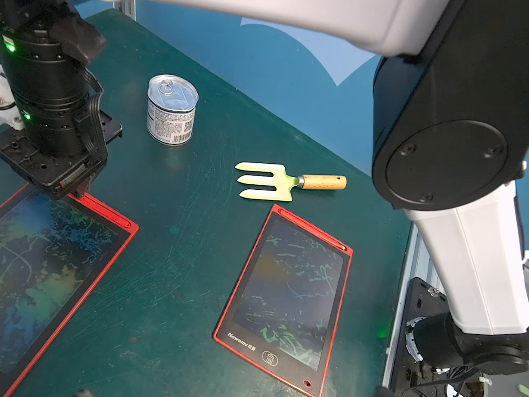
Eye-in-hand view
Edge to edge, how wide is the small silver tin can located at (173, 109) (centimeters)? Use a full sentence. In reality, the small silver tin can located at (173, 109) is 6.7 cm wide.
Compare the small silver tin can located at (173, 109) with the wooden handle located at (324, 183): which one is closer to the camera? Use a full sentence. Comparing the small silver tin can located at (173, 109) with the wooden handle located at (324, 183), the nearer to the camera is the small silver tin can.
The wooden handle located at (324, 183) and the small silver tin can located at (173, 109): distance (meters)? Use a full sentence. The actual distance between the wooden handle located at (324, 183) and the small silver tin can located at (173, 109) is close to 0.265 m.
